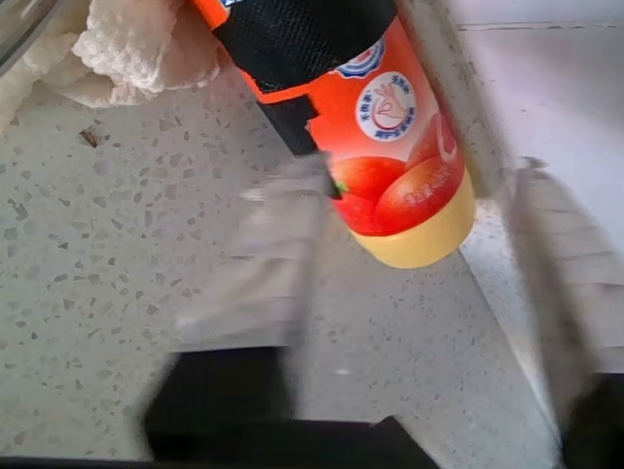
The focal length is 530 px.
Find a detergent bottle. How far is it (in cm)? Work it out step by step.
Location: (344, 79)
Edges: (255, 97), (396, 1)
Size in the image = sqrt((396 - 255)^2 + (97 - 1)^2) = 171 px
True size: about 5.2 cm
Distance from the camera = focal length * true size / size in the image = 530 * 5.2 / 171 = 16.1 cm
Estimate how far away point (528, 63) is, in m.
0.181
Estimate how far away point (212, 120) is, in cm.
18.6
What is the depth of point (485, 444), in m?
0.370
